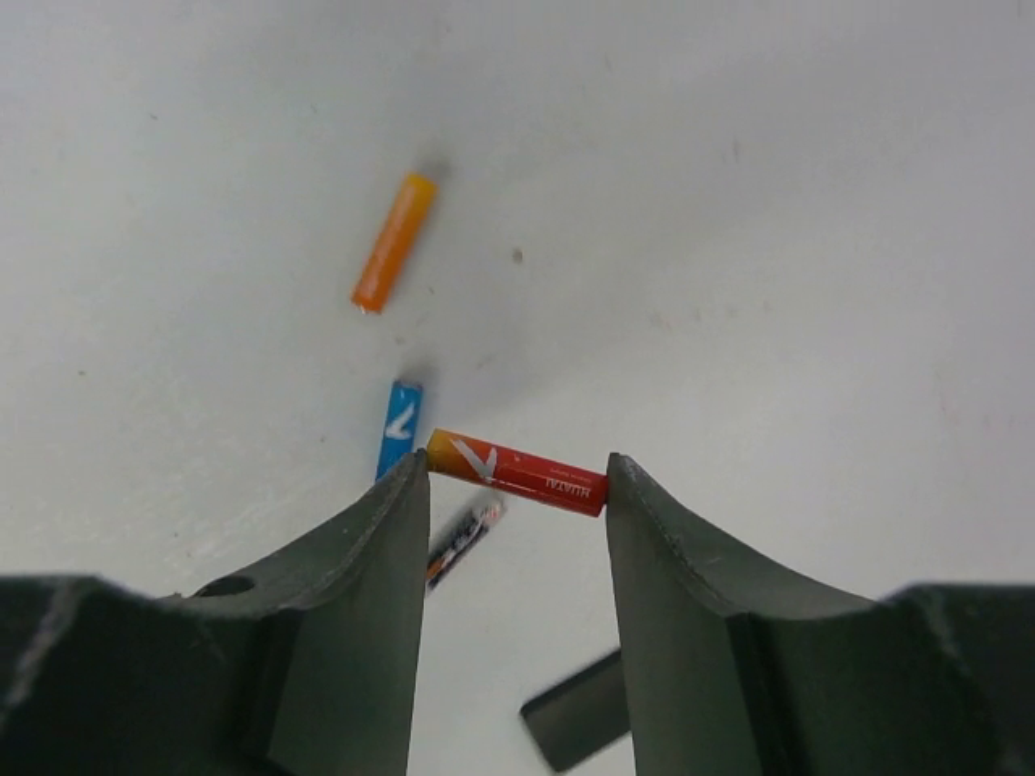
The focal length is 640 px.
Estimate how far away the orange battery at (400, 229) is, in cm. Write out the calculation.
Real size ~ 4.4 cm
Edge pixels: (362, 310), (425, 177)
Apparent size = sqrt((425 - 362)**2 + (310 - 177)**2) = 147 px
Depth = focal length * real size / apparent size = 640 * 4.4 / 147 = 19.2 cm
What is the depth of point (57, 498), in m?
0.19
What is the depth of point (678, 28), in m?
0.20
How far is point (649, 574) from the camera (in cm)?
9.6
